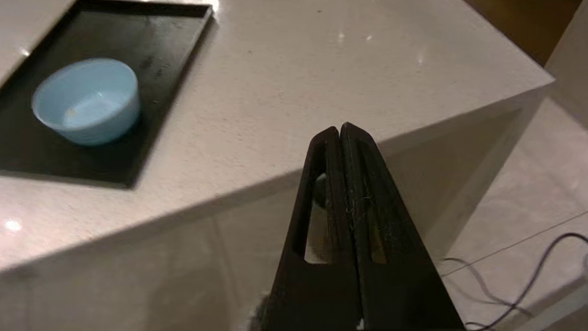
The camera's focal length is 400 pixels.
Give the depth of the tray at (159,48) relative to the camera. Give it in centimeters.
Approx. 60.7 cm
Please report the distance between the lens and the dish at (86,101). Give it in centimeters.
Approx. 54.0 cm
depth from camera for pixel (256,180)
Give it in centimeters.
Approx. 46.3 cm
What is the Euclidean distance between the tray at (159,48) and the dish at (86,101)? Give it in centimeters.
Approx. 13.6 cm
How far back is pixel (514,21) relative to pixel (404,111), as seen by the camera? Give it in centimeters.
Approx. 146.3 cm
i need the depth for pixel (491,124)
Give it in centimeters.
Approx. 63.0 cm
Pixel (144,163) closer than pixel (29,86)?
Yes
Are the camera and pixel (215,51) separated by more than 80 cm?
No
